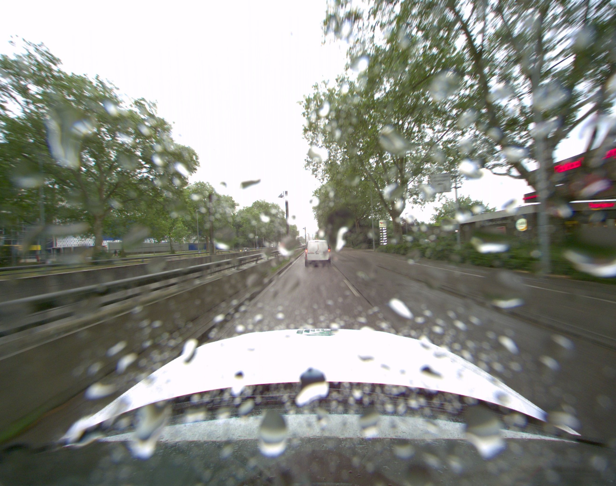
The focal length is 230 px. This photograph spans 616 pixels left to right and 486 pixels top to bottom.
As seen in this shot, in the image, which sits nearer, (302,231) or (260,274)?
(260,274)

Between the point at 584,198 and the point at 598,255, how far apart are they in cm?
2508

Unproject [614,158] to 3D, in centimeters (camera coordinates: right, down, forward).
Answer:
(1451, -393, 1108)

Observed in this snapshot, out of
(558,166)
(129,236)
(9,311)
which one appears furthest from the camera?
(129,236)

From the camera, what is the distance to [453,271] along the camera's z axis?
10.3m

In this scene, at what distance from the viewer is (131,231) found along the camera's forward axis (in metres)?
52.0

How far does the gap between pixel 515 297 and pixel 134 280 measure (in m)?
16.5

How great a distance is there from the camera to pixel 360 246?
44743mm

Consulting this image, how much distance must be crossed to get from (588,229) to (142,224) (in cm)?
6907

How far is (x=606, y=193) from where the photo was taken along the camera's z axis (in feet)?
69.3

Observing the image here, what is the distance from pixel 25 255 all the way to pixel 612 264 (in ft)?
187

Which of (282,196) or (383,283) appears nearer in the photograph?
(383,283)

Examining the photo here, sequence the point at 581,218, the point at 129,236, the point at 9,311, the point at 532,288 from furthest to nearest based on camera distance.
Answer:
the point at 129,236 > the point at 581,218 > the point at 9,311 > the point at 532,288

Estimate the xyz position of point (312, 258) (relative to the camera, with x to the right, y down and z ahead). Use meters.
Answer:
(0.00, 1.07, 14.74)

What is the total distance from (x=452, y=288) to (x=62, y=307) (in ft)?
47.5

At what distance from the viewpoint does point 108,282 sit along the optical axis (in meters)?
11.2

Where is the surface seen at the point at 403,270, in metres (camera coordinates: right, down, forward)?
(4.44, 1.41, 11.23)

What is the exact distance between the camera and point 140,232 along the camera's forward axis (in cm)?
4542

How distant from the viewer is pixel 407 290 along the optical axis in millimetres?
7315

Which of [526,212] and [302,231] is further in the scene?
[526,212]

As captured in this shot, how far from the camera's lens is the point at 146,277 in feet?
45.4

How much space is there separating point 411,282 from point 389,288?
1.83m

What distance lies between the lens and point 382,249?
28545 mm
